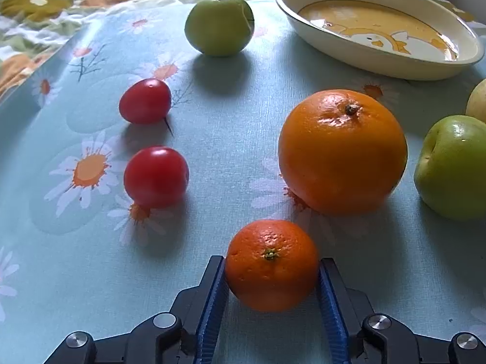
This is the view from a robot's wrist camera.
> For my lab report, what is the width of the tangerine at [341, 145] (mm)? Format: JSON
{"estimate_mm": 56}
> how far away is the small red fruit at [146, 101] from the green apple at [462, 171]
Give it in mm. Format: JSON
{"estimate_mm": 177}
